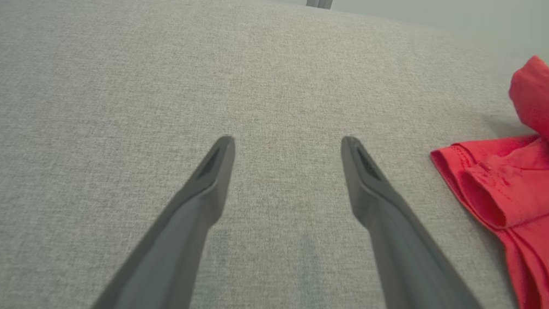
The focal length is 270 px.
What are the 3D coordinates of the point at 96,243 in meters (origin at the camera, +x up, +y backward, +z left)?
(-0.046, -0.141, 0.091)

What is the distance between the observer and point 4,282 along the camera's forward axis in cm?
12.6

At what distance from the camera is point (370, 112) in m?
0.221

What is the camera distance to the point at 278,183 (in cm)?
17.3

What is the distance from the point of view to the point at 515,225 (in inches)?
6.32

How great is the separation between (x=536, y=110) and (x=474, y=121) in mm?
49

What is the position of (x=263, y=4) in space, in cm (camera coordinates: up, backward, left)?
(20.8, -34.9, 1.5)

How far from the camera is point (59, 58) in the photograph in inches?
8.50

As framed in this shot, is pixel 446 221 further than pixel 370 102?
No

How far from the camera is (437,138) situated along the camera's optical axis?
21.4 centimetres

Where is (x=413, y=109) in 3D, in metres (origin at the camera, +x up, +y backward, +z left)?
(0.040, -0.232, -0.125)

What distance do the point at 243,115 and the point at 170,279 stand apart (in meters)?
0.149

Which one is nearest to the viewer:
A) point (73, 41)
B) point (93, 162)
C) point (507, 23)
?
point (93, 162)

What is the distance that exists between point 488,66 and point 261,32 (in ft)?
0.951

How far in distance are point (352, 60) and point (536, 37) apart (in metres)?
0.916

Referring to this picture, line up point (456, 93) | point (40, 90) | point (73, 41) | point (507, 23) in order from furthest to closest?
point (507, 23)
point (456, 93)
point (73, 41)
point (40, 90)

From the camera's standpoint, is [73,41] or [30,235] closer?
[30,235]

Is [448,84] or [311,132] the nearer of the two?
[311,132]

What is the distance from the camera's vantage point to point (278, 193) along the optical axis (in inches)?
6.64

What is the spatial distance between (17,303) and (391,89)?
29.2 centimetres

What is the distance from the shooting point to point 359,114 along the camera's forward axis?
0.219 m

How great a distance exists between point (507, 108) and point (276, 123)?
0.803 ft

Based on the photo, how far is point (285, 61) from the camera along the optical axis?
0.820 ft
